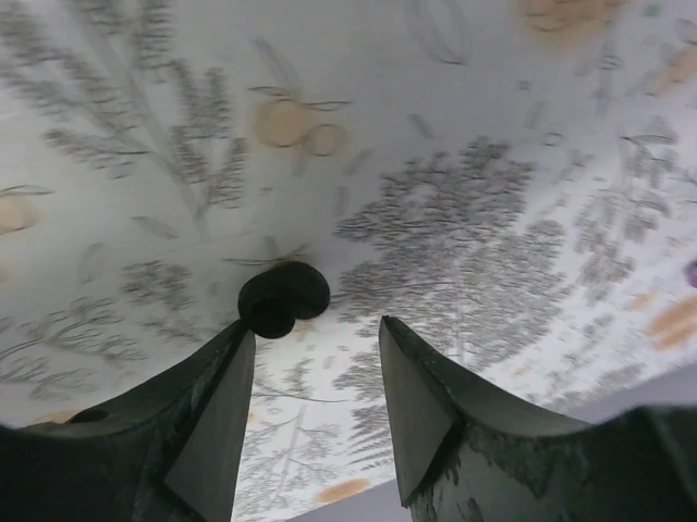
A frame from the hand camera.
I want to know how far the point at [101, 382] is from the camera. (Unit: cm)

Around 14.5 cm.

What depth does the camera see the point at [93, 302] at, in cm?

Around 11.8 cm.

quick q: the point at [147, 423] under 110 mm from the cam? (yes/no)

Yes.

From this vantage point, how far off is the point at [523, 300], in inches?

Around 7.7 in.

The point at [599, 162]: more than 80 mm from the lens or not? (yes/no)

Yes.

